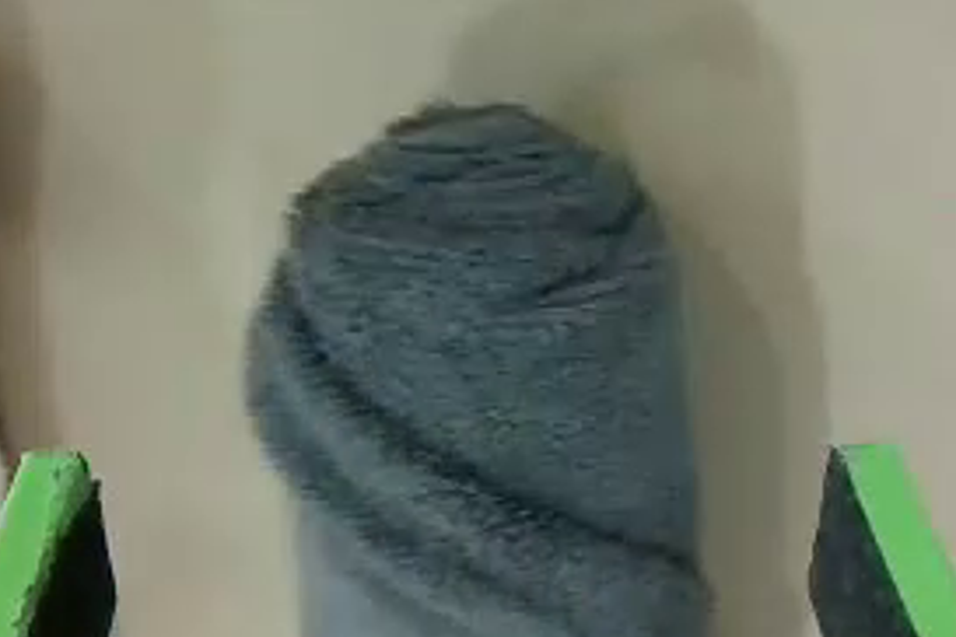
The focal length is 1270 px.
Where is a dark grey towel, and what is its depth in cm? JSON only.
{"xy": [463, 330], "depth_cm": 18.8}
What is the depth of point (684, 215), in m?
0.243
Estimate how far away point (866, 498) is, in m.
0.123
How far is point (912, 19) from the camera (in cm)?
21.6
